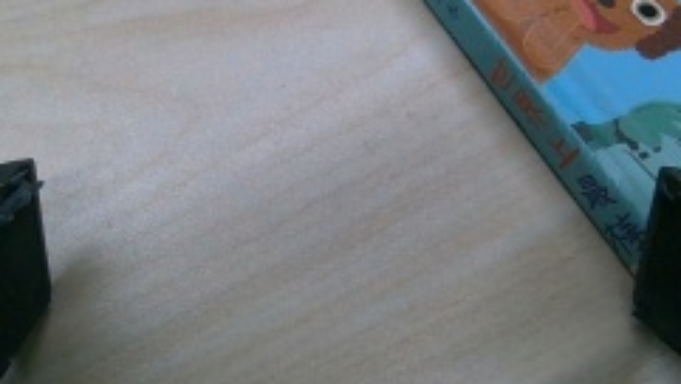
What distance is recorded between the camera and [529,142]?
117mm

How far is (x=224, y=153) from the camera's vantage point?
0.356ft

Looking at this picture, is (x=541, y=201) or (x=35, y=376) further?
(x=541, y=201)

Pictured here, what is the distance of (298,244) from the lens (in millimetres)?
103

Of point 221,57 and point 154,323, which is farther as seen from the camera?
point 221,57

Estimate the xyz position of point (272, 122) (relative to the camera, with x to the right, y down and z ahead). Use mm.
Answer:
(-13, -13, 112)

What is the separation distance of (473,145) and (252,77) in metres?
0.04

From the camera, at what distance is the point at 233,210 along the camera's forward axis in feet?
0.34

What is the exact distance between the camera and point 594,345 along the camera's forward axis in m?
0.10

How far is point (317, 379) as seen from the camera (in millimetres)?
95

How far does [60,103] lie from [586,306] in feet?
0.32

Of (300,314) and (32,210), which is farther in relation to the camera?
(300,314)

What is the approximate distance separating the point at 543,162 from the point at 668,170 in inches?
1.16

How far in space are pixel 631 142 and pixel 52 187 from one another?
4.05 inches

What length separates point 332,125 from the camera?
0.11m

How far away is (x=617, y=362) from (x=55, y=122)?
10.3cm

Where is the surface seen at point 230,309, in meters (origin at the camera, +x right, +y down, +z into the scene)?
(-0.018, 0.019, 0.098)

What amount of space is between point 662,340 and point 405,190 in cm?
4.6

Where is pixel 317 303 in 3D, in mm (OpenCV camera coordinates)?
(-4, 18, 100)

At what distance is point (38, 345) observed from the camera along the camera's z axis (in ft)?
0.30

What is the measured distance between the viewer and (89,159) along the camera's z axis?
10.5cm
